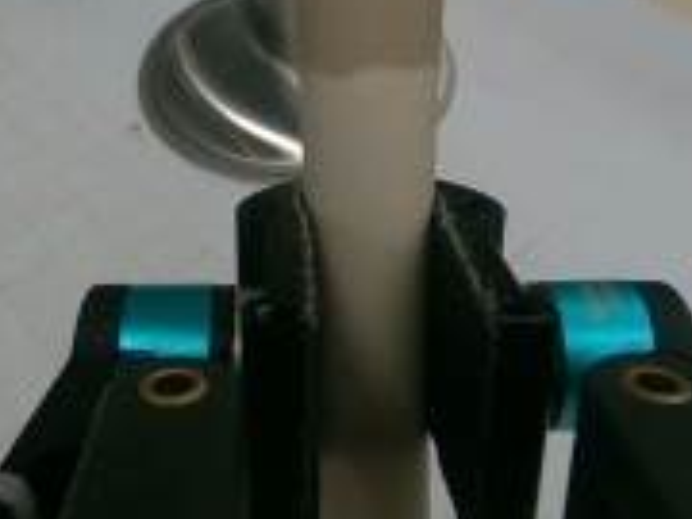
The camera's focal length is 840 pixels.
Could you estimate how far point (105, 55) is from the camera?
around 40.0 centimetres

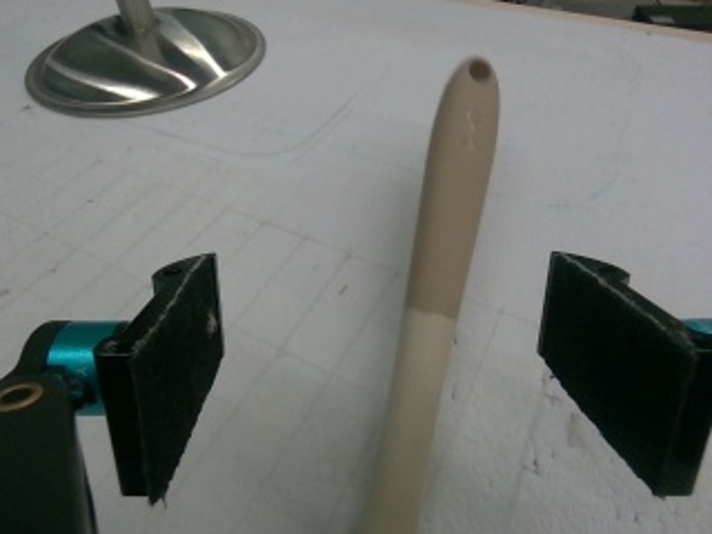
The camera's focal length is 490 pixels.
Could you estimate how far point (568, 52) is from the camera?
around 29.7 centimetres

